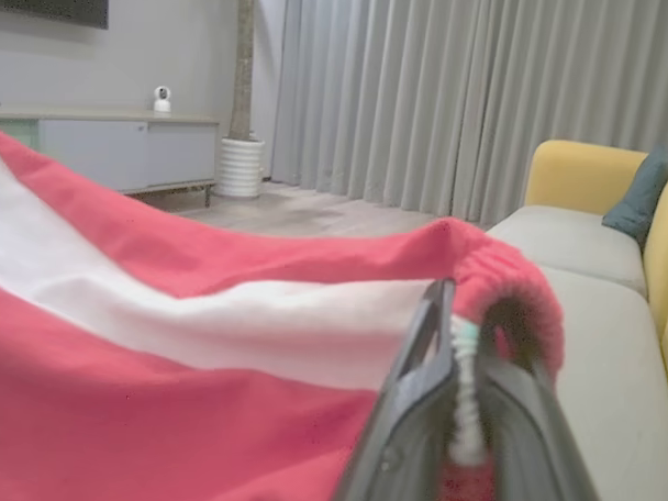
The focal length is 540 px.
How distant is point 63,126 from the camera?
245.3 cm

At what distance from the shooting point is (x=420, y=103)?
3759 millimetres

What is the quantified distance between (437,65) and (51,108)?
2229 mm

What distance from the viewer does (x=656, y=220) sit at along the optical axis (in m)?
1.818

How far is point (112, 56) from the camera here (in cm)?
302.1

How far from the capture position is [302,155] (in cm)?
427.8

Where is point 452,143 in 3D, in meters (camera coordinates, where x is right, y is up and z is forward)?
(0.814, 0.750, 3.703)

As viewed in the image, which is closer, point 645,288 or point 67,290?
point 67,290

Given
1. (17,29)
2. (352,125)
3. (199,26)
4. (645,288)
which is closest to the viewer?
(645,288)

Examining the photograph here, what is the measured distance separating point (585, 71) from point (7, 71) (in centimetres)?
301.6

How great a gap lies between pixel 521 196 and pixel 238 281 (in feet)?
11.960

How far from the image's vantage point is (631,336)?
3.244ft

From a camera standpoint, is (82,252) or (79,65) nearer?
(82,252)

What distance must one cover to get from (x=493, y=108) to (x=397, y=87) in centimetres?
71.1

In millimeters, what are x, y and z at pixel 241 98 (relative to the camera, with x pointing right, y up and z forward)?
(-561, 957, 3620)

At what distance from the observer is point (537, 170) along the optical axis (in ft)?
8.613

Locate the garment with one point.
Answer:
(88,383)

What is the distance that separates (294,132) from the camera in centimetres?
427.8
